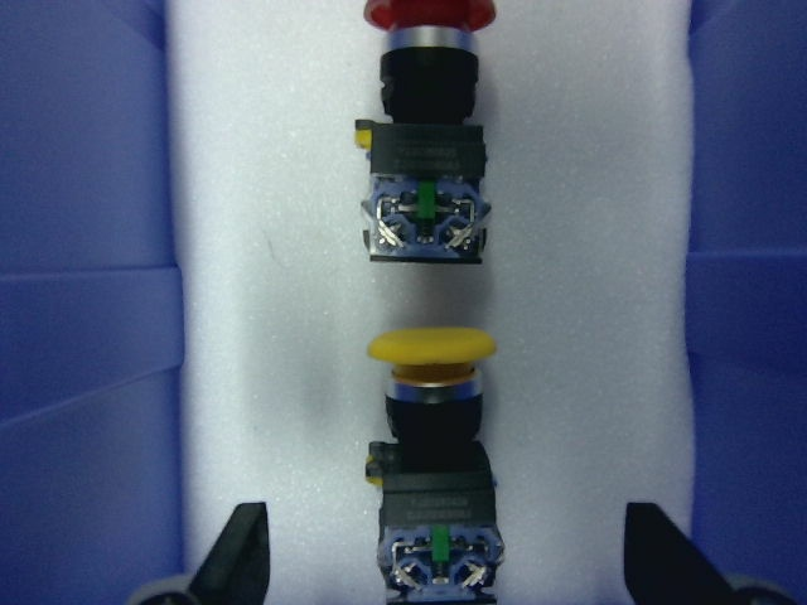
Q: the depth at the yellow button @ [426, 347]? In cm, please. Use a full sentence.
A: From the look of it, the yellow button @ [426, 347] is 17 centimeters from the camera.
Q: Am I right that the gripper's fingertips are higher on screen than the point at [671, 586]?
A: Yes.
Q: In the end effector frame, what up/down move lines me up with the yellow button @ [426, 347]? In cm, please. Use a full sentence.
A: For the arm to point straight at the yellow button @ [426, 347], its up/down shift in the gripper's own frame is 4 centimeters up.
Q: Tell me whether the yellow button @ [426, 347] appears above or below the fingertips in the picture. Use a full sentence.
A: In the picture, the yellow button @ [426, 347] is above the fingertips.
